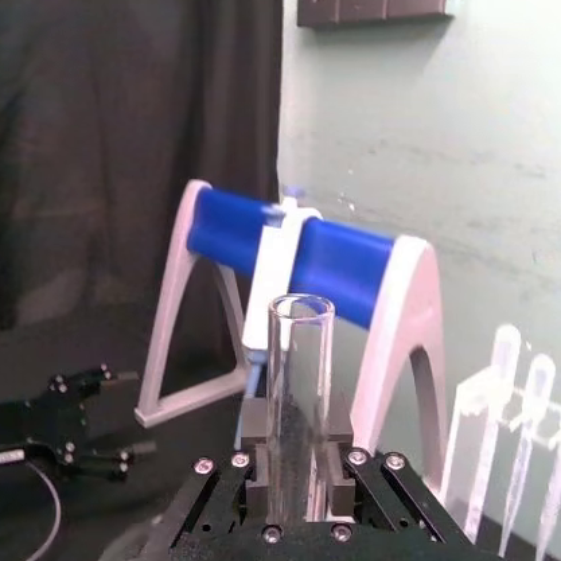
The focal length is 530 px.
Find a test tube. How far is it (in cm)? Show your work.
Pixel: (300, 318)
Edge pixels: (268, 409), (328, 411)
Apparent size = sqrt((328 - 268)^2 + (411 - 409)^2) = 60 px
Physical size ≈ 1.6 cm
Distance = focal length * physical size / apparent size = 530 * 1.6 / 60 = 14.1 cm
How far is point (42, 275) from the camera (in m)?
0.852
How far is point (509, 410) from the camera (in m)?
0.337
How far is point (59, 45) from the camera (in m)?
0.764
